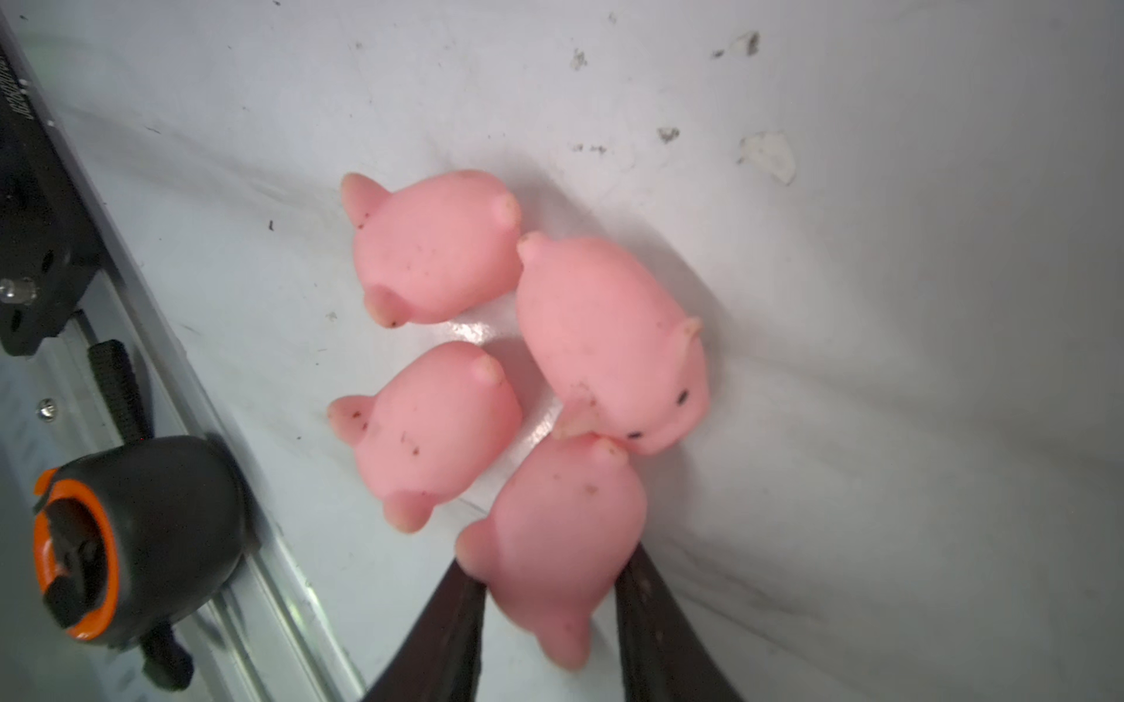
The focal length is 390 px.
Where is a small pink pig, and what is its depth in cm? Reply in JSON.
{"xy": [435, 427], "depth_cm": 8.7}
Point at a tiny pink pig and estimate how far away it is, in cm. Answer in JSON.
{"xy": [435, 232], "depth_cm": 8.6}
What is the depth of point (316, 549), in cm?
13.1
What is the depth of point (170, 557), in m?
0.120
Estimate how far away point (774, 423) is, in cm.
8.7
